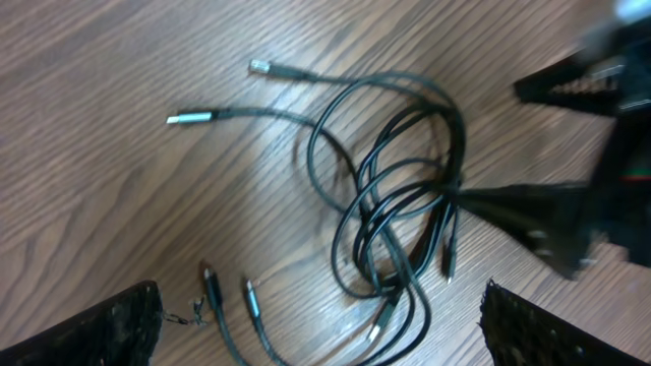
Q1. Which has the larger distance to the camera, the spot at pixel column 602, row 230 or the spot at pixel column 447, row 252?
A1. I'd go with the spot at pixel column 447, row 252.

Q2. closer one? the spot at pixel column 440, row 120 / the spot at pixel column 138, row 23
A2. The spot at pixel column 138, row 23.

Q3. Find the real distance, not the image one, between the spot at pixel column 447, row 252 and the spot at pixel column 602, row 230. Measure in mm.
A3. That's roughly 145 mm.

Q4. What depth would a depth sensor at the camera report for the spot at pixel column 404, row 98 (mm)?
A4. 268 mm, roughly.

